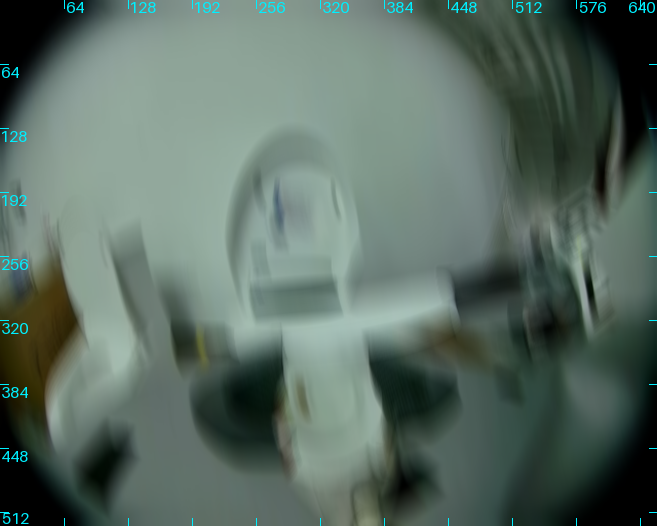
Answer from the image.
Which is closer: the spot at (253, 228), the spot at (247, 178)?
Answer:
the spot at (247, 178)
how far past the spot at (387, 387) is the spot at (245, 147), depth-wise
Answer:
36.8 cm
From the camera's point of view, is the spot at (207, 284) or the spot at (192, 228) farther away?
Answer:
the spot at (207, 284)
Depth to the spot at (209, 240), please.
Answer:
52.0 cm
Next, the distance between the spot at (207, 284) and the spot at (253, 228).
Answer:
37.9 cm
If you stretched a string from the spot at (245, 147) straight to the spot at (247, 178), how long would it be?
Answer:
19.0 cm
